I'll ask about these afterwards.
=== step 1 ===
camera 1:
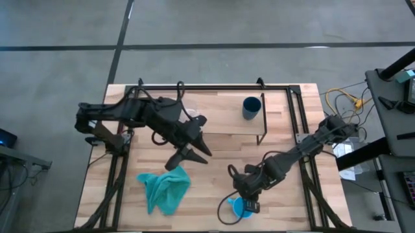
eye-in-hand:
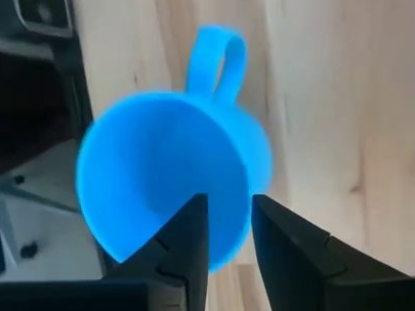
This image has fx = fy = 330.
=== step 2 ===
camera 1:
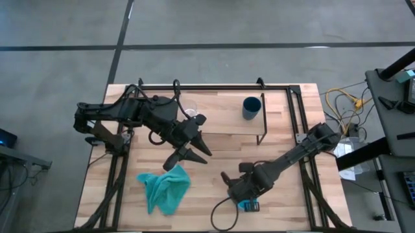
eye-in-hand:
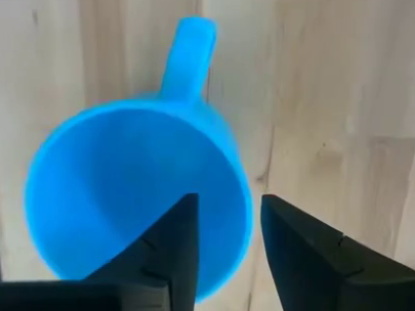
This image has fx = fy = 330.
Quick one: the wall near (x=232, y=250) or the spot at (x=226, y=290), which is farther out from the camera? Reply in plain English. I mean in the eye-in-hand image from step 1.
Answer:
The spot at (x=226, y=290), by depth.
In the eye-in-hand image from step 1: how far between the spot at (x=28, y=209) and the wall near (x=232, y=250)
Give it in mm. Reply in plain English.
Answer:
approx 1546 mm
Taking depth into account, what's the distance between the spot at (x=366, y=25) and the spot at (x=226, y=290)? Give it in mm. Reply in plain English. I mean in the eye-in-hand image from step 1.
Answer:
Around 200 mm.
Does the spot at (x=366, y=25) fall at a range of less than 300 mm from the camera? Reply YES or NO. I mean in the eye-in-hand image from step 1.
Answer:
YES
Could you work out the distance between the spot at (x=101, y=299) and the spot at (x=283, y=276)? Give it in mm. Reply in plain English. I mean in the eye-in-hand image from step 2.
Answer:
Roughly 66 mm in a straight line.
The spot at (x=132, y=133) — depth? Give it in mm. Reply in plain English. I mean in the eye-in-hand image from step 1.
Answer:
Approximately 170 mm.
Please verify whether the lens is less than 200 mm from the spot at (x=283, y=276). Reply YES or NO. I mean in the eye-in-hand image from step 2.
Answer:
YES
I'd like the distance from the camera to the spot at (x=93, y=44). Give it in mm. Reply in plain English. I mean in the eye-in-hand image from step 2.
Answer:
Close to 197 mm.
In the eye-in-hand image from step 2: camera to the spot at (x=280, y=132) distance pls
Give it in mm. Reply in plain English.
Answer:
The camera is 205 mm from the spot at (x=280, y=132).
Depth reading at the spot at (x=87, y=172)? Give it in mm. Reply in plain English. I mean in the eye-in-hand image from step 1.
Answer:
It's about 157 mm away.
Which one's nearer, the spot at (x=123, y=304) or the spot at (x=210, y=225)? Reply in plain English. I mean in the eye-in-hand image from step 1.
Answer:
The spot at (x=123, y=304) is in front.
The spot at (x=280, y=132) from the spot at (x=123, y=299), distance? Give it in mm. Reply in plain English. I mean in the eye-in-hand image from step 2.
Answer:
It's about 182 mm.
